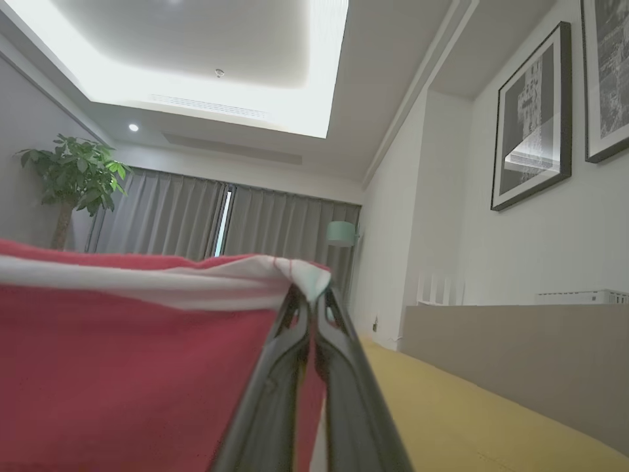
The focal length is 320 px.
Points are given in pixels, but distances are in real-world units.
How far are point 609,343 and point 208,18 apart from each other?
2543 millimetres

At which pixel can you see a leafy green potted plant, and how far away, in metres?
(76, 174), 2.786 metres

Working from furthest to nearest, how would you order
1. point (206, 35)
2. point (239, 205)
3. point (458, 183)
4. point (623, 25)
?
point (239, 205) → point (206, 35) → point (458, 183) → point (623, 25)

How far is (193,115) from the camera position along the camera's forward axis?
9.839 feet

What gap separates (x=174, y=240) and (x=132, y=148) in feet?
3.97

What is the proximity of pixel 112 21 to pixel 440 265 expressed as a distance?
2698mm

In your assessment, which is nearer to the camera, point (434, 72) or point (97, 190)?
point (434, 72)

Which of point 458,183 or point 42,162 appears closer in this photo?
point 458,183

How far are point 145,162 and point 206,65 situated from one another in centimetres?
171.6

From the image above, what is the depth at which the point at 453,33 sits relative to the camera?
67.88 inches

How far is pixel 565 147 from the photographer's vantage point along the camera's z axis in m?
1.09

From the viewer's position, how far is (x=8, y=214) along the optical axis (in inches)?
100.28

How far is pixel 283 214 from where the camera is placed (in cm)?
379.8

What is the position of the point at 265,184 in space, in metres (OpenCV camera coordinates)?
(-0.577, -0.594, 3.802)

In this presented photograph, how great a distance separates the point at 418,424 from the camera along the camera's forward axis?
0.56 meters

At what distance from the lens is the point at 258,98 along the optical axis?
284.1 centimetres

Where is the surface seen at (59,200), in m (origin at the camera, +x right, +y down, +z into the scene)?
(-2.395, -0.339, 2.979)

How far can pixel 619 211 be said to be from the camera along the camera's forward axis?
34.22 inches
